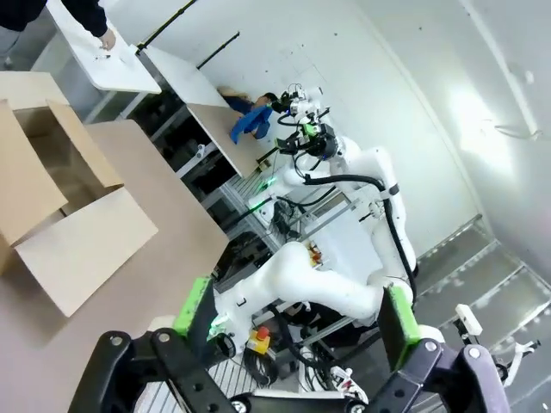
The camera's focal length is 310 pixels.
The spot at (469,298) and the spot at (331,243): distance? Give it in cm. 160 centimetres
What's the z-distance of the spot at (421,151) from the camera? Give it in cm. 308 centimetres
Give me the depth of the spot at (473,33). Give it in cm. 150 centimetres
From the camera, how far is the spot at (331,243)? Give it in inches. 83 inches
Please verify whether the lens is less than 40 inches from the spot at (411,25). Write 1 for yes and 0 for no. 0
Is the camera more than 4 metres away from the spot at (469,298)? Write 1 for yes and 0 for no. 0
